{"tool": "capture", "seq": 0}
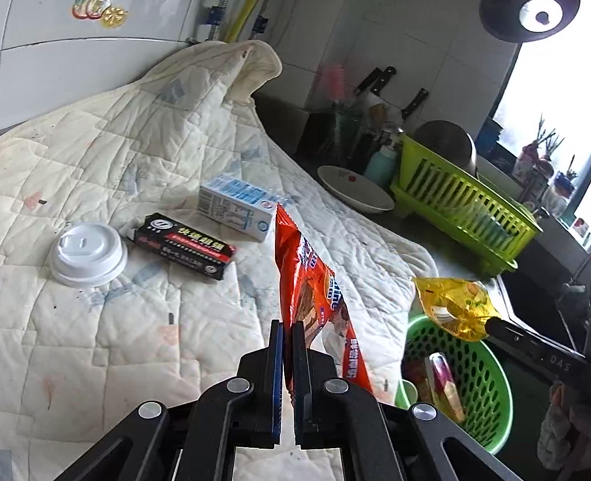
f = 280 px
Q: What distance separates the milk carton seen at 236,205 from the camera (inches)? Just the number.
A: 13.9
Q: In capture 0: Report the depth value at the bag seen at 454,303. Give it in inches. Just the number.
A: 9.1
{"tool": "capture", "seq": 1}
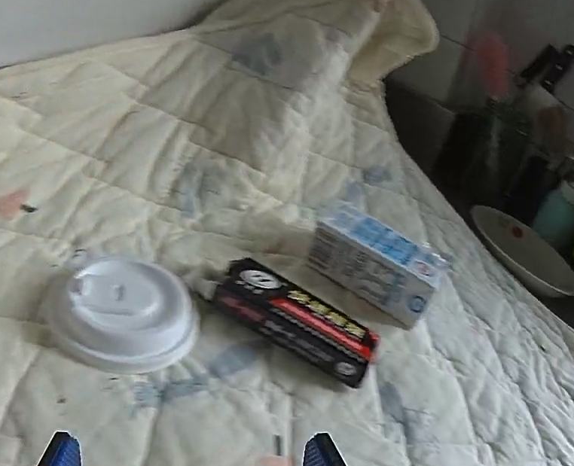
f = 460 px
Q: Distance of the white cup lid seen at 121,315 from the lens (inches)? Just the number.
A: 10.0
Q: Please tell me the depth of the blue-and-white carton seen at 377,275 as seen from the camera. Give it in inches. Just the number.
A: 14.0
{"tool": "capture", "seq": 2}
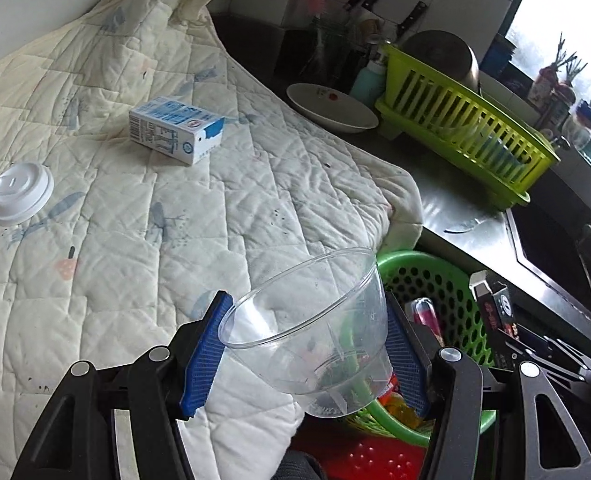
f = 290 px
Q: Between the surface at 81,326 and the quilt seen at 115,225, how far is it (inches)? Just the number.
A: 4.0
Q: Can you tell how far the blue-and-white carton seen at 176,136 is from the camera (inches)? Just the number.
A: 11.3
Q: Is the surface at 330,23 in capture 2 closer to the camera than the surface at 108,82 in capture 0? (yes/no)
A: No.
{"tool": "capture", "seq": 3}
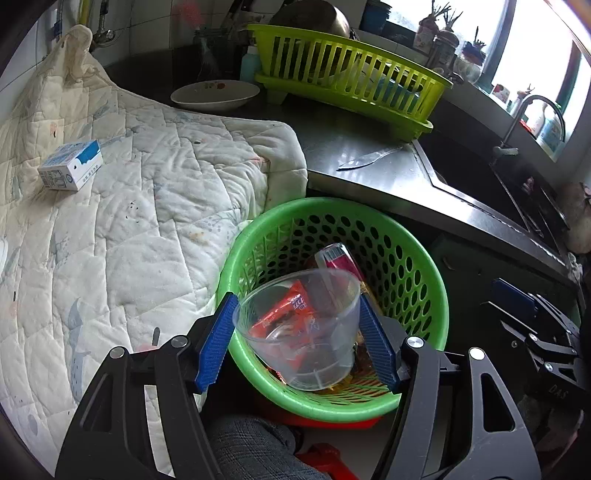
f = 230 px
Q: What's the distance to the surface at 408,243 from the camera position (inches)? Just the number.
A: 11.6
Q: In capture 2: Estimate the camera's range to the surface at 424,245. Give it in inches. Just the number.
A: 15.6
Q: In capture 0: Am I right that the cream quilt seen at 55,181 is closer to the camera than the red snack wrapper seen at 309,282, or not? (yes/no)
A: No.
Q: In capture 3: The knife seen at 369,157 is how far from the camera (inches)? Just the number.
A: 13.6
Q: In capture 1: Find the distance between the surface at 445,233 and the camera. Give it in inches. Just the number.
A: 20.1
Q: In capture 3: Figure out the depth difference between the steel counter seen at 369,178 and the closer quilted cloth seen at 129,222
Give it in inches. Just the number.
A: 5.2
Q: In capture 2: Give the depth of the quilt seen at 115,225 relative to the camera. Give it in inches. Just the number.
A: 9.1
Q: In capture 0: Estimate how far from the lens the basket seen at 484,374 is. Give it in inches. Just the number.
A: 15.7
